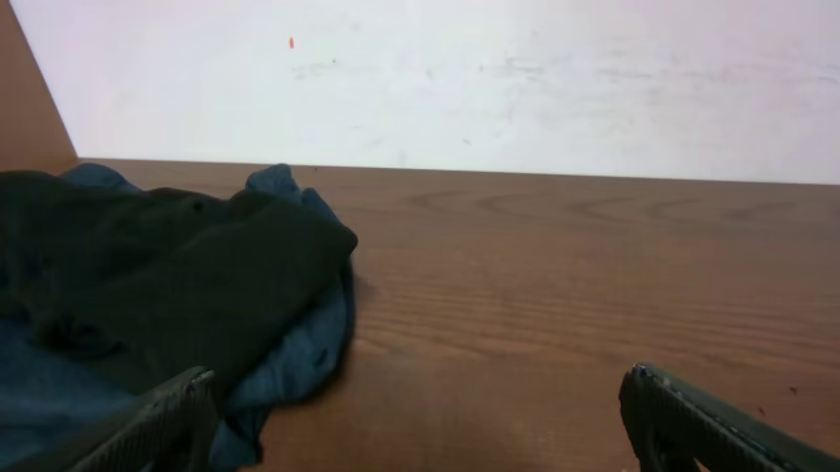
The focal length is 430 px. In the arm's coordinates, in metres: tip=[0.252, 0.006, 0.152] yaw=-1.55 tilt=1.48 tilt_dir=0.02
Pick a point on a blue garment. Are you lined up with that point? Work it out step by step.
Blue garment: pixel (309, 354)
Where the gripper would land if it went straight down: below the picture
Gap right in the picture ≈ -0.063 m
Gap up in the picture ≈ 0.114 m
Picture right, in the arm's axes = (cos(yaw), sin(yaw)) = (cos(-1.55), sin(-1.55)) = (0.021, -1.000)
Picture up, in the arm's axes = (-sin(yaw), cos(yaw)) = (1.000, 0.021)
Move = gap right * picture right + gap up * picture up = -0.063 * (0.021, -1.000) + 0.114 * (1.000, 0.021) = (0.113, 0.065) m
Target = tip + move = (0.252, 0.006) + (0.113, 0.065) = (0.365, 0.071) m
Length of the move = sqrt(0.113^2 + 0.065^2) = 0.130 m
Lined up (within 0.02 m)? 0.130 >= 0.02, so no
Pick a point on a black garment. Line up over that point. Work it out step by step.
Black garment: pixel (172, 277)
Where the gripper would land if it went straight down: below the picture
Gap right in the picture ≈ -0.140 m
Gap up in the picture ≈ 0.129 m
Picture right, in the arm's axes = (cos(yaw), sin(yaw)) = (cos(-1.55), sin(-1.55)) = (0.021, -1.000)
Picture up, in the arm's axes = (-sin(yaw), cos(yaw)) = (1.000, 0.021)
Move = gap right * picture right + gap up * picture up = -0.140 * (0.021, -1.000) + 0.129 * (1.000, 0.021) = (0.126, 0.143) m
Target = tip + move = (0.252, 0.006) + (0.126, 0.143) = (0.378, 0.149) m
Length of the move = sqrt(0.126^2 + 0.143^2) = 0.191 m
Already lined up (within 0.02 m)? 0.191 >= 0.02, so no
